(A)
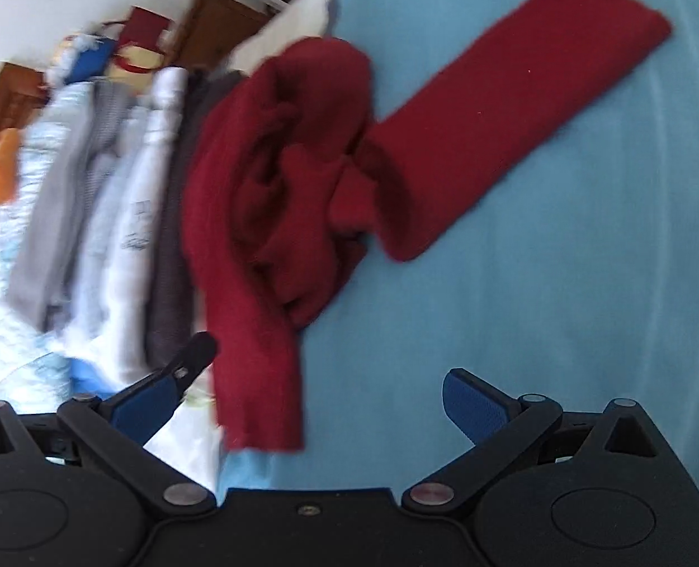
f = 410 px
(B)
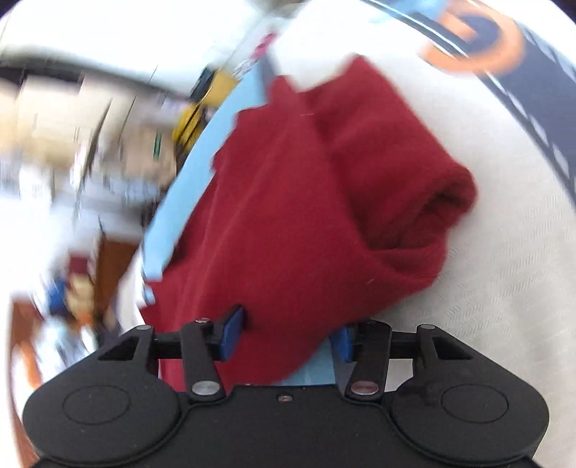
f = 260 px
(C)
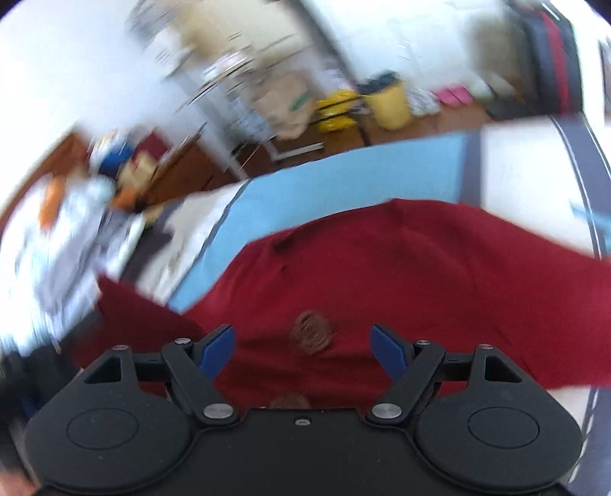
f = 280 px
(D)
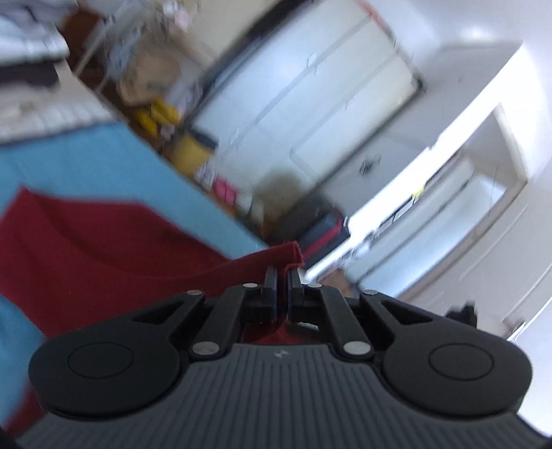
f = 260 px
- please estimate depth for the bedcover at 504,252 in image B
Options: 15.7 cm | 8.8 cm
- 8.8 cm
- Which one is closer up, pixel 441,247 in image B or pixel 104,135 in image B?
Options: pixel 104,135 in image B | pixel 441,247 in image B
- pixel 441,247 in image B
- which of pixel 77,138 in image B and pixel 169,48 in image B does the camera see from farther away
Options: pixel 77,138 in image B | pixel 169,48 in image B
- pixel 77,138 in image B
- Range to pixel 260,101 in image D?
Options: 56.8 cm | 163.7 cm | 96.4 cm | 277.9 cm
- 163.7 cm
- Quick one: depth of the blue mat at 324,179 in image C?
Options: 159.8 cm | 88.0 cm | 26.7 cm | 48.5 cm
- 48.5 cm
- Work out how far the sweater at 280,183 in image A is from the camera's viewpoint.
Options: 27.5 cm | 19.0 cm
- 27.5 cm
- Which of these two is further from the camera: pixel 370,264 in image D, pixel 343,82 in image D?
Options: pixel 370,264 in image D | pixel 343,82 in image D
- pixel 370,264 in image D
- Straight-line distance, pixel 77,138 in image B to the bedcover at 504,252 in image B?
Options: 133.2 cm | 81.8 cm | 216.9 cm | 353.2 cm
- 216.9 cm
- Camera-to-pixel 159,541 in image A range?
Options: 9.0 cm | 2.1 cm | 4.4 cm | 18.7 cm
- 4.4 cm
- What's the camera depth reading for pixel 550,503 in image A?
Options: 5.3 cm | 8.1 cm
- 5.3 cm
